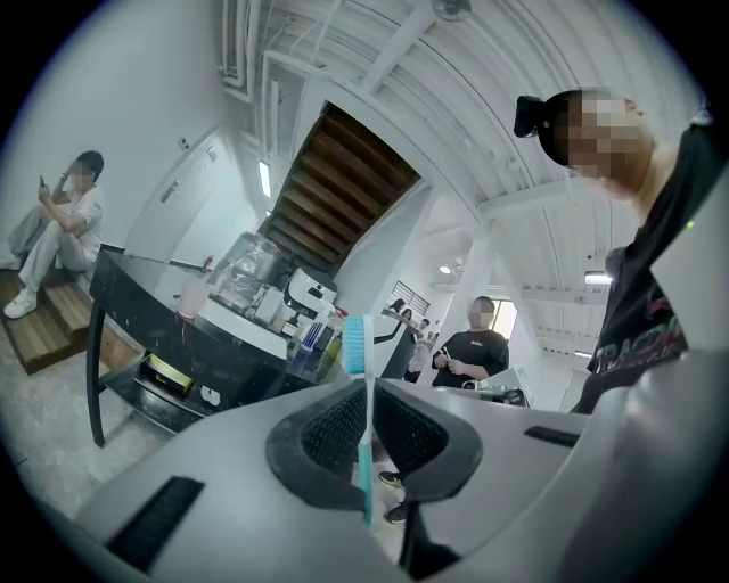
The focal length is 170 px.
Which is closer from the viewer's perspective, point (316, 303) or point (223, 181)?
point (316, 303)

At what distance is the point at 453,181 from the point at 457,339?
4.834 feet

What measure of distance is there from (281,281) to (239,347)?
87.24 inches

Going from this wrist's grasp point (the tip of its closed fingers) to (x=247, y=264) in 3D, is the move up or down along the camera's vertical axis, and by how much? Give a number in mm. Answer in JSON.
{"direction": "up", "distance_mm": 322}

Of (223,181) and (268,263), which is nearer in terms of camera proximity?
(268,263)

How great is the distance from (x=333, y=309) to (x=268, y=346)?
1.152ft

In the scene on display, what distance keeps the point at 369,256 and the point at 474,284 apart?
120.0cm

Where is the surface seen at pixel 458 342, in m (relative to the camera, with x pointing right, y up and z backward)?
(0.709, -0.392, -1.203)

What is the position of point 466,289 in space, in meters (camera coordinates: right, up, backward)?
(1.045, 0.019, -1.647)

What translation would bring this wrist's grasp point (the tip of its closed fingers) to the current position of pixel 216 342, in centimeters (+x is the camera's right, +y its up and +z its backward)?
(-38.2, -7.3, -23.0)

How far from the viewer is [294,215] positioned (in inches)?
87.86

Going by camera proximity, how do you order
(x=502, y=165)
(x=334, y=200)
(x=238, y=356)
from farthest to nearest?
(x=334, y=200), (x=502, y=165), (x=238, y=356)

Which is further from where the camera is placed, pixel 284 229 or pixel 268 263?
pixel 284 229

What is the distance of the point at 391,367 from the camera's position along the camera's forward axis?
165.5cm

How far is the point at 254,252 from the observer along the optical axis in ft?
5.052

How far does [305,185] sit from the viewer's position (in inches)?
73.34

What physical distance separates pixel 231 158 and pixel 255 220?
2.598m

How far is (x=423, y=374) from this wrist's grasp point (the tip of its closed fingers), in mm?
1731

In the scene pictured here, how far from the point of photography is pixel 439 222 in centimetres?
312.4

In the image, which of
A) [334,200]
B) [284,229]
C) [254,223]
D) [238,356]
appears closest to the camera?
[238,356]

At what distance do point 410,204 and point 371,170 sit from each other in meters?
0.599

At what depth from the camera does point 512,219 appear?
1.537 meters

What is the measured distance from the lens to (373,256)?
1909 millimetres

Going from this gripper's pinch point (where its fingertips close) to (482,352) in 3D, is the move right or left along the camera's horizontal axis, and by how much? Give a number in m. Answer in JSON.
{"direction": "right", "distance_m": 0.767}

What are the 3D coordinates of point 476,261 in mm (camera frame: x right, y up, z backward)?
(1226, 338, -1704)

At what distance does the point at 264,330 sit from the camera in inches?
27.57

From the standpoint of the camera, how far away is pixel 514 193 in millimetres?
1245
